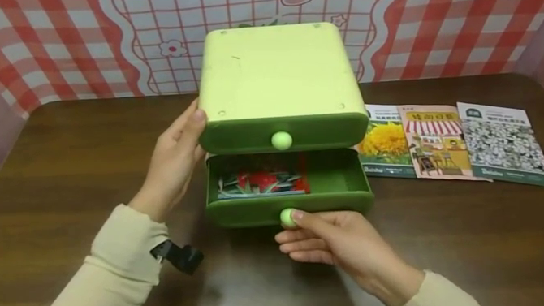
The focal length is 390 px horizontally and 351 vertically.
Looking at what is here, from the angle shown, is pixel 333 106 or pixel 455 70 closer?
pixel 333 106

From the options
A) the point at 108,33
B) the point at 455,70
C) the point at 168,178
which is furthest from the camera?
the point at 455,70

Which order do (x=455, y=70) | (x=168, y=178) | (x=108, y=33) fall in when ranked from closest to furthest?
(x=168, y=178), (x=108, y=33), (x=455, y=70)

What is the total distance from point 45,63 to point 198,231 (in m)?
0.445

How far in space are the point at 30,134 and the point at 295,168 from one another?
1.697 ft

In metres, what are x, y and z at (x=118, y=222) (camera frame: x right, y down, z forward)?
(-0.159, 0.079, 0.414)

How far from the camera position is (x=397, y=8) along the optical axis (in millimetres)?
626

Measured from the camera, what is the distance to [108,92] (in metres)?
0.767

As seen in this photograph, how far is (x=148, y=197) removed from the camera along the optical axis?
1.409 ft

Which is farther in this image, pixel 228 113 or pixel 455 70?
pixel 455 70

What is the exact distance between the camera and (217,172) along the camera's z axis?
0.560m

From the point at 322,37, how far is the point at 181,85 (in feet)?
1.138

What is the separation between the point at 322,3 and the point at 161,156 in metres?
0.385

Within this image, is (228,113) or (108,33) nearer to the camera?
(228,113)

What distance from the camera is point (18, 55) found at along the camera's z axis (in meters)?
0.657

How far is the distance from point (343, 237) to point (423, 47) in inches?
18.20

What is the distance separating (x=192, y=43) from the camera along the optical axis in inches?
25.99

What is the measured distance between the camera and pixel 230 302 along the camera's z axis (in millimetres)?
538

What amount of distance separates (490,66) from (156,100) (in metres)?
0.663

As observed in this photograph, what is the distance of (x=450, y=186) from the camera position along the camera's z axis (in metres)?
0.639

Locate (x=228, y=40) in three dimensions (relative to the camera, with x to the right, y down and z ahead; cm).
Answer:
(-6.0, -17.2, 52.4)

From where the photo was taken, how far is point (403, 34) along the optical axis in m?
0.683

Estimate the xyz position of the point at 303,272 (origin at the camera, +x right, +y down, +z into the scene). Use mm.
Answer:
(40, 171, 558)
